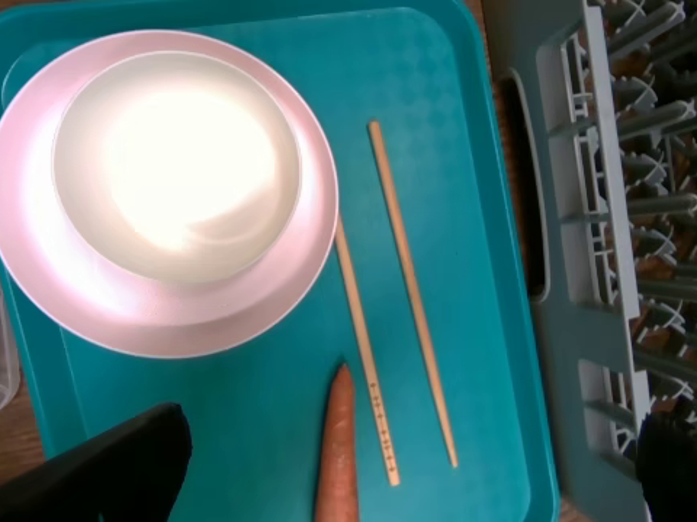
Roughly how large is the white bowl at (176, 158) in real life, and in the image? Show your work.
Physical span ≈ 13.6 cm
Edge pixels: (125, 268), (228, 64)
Span in pixels = √((228 - 125)² + (268 - 64)²) = 229 px
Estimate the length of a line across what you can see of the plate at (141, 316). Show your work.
Physical span ≈ 18.5 cm
Edge pixels: (161, 31), (161, 357)
Span in pixels = 357 - 31 = 326 px
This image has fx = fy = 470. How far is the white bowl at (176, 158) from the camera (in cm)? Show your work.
Depth = focal length × physical span / span in pixels = 470 × 13.6 / 229 = 27.9 cm
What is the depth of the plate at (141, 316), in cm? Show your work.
Depth = focal length × physical span / span in pixels = 470 × 18.5 / 326 = 26.7 cm
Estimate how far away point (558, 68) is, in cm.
26.8
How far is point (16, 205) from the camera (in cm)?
25.5
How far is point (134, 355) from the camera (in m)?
0.284
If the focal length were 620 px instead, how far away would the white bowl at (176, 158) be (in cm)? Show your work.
Depth = focal length × physical span / span in pixels = 620 × 13.6 / 229 = 36.8 cm
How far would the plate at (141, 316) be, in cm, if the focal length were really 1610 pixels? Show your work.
Depth = focal length × physical span / span in pixels = 1610 × 18.5 / 326 = 91.4 cm
